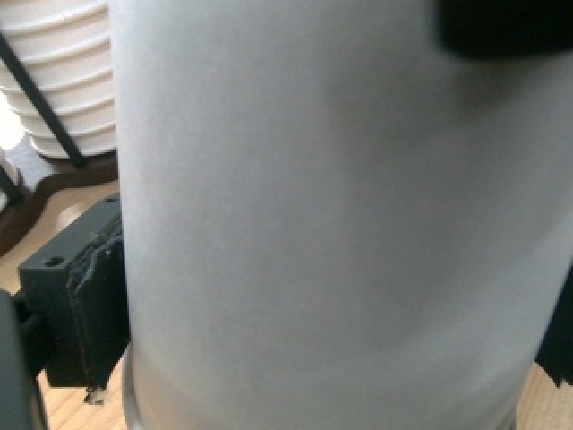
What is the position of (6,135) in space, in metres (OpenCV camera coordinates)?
(-0.200, -0.057, 0.277)

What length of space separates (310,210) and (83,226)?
0.177ft

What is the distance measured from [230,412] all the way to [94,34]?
0.647 feet

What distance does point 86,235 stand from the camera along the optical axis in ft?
0.25

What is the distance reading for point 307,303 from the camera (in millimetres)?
53

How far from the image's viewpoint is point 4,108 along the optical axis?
30.7cm

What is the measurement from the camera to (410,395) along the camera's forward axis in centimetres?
5.8

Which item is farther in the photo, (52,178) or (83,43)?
(52,178)

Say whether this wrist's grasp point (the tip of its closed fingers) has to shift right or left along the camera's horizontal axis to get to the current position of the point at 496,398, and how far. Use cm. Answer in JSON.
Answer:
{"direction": "right", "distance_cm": 2.5}

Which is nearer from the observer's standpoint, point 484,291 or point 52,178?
point 484,291

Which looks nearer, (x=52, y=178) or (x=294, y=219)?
(x=294, y=219)

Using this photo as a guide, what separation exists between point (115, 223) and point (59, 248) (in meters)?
0.01

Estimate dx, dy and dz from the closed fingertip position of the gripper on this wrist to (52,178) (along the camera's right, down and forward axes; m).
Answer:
(-0.144, -0.023, 0.111)

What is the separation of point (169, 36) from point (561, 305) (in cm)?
8.3

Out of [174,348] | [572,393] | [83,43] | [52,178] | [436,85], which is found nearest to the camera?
[436,85]

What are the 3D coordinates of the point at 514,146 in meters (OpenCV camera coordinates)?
(0.027, -0.008, 0.046)

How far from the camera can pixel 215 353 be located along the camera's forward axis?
0.06 m

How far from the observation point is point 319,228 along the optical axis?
0.160ft

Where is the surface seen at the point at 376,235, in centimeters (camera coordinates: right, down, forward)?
(1.1, 0.3, 4.8)

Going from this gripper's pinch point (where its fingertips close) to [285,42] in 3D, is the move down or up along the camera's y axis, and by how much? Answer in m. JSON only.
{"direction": "up", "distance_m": 0.021}

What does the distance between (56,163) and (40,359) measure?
0.19 metres

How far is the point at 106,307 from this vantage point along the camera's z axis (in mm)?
75

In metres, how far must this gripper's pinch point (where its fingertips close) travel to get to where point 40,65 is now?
0.17

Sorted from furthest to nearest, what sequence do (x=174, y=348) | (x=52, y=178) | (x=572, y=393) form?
1. (x=52, y=178)
2. (x=572, y=393)
3. (x=174, y=348)

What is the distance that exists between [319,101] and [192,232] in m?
0.03

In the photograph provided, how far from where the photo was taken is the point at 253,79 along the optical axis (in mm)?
44

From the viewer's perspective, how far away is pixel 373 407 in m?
0.06
